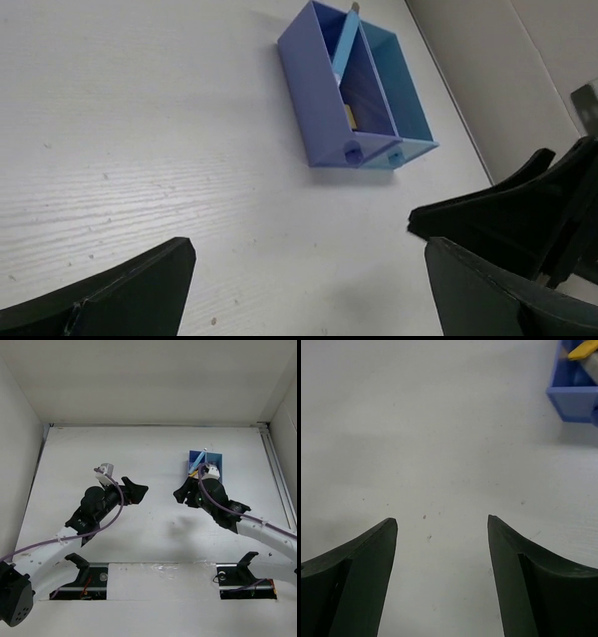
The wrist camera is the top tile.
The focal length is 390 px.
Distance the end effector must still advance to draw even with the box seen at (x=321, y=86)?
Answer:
around 269 millimetres
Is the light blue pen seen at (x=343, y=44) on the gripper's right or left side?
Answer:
right
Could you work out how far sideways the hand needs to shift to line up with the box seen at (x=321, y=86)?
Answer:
right by 4 millimetres
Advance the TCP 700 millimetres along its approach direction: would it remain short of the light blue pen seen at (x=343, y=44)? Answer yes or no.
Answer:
no
